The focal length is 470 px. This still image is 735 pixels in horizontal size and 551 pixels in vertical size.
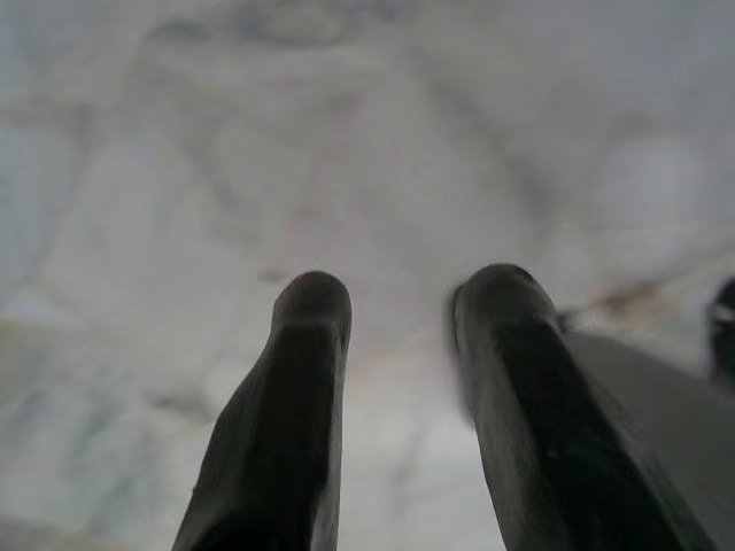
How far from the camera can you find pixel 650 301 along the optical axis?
537mm

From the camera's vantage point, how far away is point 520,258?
55.0 cm

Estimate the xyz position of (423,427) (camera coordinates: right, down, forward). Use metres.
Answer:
(0.063, 0.188, 0.574)

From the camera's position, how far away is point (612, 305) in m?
0.542

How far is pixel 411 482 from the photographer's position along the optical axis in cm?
57.9

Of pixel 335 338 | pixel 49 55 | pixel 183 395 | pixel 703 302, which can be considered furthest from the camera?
pixel 49 55

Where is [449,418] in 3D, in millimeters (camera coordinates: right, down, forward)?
(95, 176, 570)

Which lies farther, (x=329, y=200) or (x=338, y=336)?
(x=329, y=200)

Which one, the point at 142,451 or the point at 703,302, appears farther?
the point at 142,451

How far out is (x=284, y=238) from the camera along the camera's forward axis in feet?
1.906

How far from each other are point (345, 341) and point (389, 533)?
0.584 metres

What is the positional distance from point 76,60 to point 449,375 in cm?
78.3

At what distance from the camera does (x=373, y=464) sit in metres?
0.583

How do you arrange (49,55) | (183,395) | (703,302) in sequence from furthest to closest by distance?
(49,55) → (183,395) → (703,302)

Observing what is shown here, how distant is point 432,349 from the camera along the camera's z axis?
56.7 centimetres

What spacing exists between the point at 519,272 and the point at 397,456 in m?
0.536

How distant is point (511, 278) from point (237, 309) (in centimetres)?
54.2

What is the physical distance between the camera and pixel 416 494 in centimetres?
58.0

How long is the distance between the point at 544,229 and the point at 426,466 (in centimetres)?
32.2

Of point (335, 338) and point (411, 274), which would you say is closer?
point (335, 338)

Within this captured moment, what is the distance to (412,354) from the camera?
569 millimetres

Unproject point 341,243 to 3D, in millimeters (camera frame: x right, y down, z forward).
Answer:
(-36, -37, 572)

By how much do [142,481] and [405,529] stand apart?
35.4cm
